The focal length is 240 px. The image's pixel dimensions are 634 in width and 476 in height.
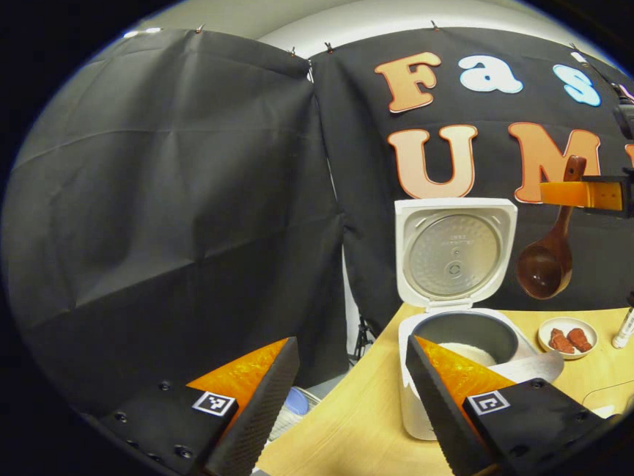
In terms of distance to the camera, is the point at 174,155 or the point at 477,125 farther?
the point at 477,125

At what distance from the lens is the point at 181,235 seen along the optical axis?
53.0 centimetres

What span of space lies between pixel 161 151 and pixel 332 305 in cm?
96.4

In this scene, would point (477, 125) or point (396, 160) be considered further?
point (396, 160)

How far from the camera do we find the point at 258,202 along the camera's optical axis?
28.44 inches

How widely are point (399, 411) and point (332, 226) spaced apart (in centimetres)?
83.8

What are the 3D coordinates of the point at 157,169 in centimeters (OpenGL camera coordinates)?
(-41.1, 19.9, -47.0)

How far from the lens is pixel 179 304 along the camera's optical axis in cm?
51.6

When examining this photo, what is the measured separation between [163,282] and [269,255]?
36.0 centimetres

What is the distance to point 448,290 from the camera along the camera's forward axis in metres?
0.422

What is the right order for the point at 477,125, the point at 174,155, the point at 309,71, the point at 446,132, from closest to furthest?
the point at 174,155 < the point at 477,125 < the point at 446,132 < the point at 309,71

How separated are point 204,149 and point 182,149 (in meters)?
0.071

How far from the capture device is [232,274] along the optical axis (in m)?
0.649

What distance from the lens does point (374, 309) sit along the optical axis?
1.086 metres

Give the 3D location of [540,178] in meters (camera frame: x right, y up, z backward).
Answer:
(0.676, 0.227, -0.452)

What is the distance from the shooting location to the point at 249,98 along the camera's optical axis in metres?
0.681

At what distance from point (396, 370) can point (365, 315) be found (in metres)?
0.696

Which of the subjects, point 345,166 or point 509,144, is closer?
point 509,144

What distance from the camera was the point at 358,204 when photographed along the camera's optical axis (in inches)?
39.52

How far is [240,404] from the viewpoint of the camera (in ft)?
0.222

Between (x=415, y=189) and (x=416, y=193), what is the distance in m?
0.020

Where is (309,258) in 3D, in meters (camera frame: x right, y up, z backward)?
(-0.030, -0.091, -0.912)

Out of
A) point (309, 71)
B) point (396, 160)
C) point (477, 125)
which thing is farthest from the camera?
point (309, 71)
